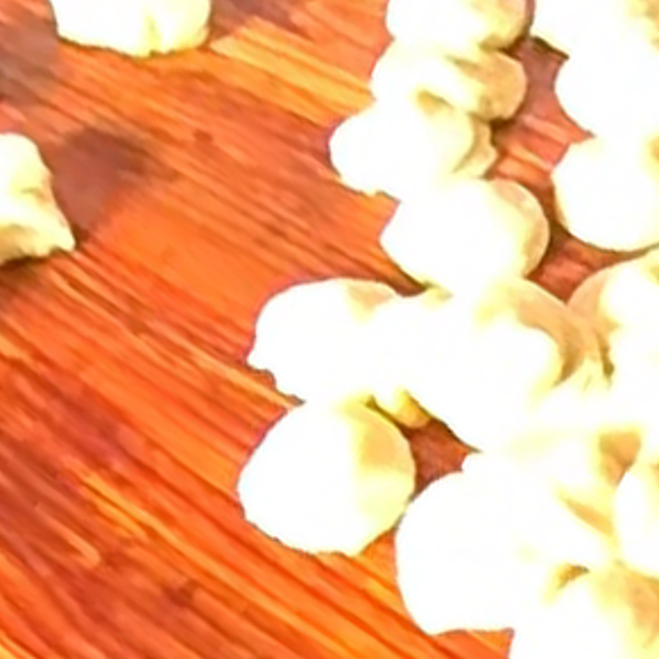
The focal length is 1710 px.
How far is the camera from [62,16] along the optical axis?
1.101 metres

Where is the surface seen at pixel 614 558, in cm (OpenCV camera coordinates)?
(12.7, 10.2, 75.0)

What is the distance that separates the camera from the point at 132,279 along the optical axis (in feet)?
3.037

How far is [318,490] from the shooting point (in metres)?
0.801

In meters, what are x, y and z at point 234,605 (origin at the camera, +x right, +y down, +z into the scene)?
(-0.044, 0.127, 0.777)

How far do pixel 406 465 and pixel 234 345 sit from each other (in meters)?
0.142

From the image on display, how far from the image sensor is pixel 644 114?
980mm

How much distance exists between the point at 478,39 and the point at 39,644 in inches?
17.99

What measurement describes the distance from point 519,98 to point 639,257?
168 millimetres

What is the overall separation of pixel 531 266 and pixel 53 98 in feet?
1.074

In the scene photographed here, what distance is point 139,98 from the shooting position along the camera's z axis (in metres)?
1.046

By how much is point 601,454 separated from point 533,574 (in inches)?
2.66

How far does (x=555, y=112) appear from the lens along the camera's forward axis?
1032mm

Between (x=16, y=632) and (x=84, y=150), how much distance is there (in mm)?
340

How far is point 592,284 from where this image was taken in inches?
34.71

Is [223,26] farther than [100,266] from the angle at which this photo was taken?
Yes

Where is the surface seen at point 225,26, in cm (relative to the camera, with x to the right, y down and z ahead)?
(-6.5, -19.0, 109.6)

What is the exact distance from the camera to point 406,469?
2.619 ft

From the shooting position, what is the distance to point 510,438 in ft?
2.649
